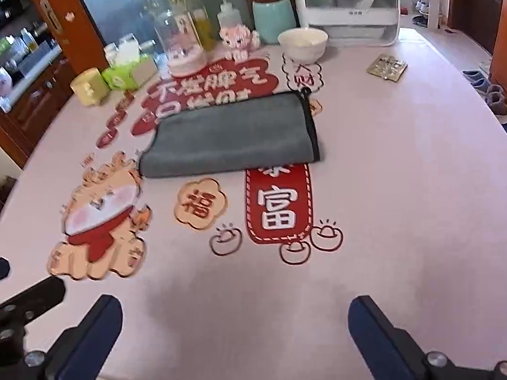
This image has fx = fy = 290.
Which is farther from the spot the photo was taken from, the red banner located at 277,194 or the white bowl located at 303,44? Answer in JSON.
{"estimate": "white bowl"}
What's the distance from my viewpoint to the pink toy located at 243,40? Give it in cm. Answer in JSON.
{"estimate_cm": 63.3}
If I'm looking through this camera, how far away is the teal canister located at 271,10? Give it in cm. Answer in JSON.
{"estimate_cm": 59.5}
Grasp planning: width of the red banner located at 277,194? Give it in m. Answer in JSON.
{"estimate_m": 0.093}
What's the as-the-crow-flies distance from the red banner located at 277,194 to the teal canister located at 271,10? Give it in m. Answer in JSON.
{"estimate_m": 0.523}
